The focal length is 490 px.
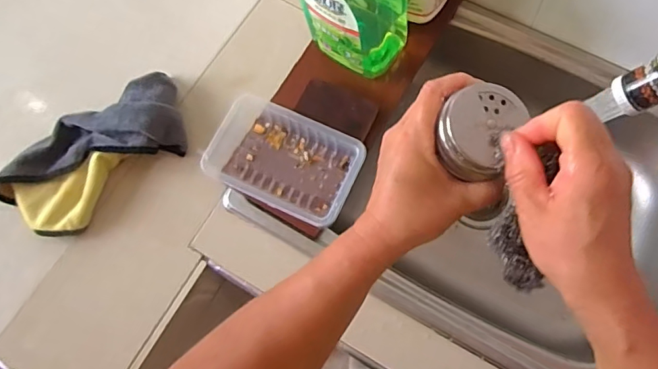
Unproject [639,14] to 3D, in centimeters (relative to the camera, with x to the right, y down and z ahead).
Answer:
(37.9, -20.8, 53.9)

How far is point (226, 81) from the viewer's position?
2.408ft

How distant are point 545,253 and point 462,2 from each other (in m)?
0.559

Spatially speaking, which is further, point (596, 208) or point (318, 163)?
point (318, 163)

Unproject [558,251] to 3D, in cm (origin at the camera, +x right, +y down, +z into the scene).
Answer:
(12.3, 3.6, 25.1)

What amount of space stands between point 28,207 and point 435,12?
615mm

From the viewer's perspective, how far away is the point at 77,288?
2.301ft

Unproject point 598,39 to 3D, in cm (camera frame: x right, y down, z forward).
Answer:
(36.9, -19.9, 61.5)

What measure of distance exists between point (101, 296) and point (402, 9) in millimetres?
539

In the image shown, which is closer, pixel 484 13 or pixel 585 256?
pixel 585 256

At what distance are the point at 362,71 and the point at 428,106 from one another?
0.368 meters

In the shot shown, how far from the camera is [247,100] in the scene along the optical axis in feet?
2.163

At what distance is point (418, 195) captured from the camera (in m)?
0.308

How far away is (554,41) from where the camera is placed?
0.670 meters

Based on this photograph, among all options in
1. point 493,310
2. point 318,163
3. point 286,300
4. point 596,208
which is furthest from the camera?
point 493,310

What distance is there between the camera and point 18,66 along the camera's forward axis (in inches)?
34.52

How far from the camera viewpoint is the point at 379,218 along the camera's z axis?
1.058 feet

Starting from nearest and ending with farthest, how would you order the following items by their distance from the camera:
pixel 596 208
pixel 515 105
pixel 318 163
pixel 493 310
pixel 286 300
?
pixel 596 208
pixel 515 105
pixel 286 300
pixel 318 163
pixel 493 310

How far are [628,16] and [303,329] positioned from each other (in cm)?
54.1

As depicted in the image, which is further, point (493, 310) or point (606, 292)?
point (493, 310)

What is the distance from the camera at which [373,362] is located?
23.68 inches

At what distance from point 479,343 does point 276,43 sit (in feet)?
1.653

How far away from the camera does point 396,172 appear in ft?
1.027
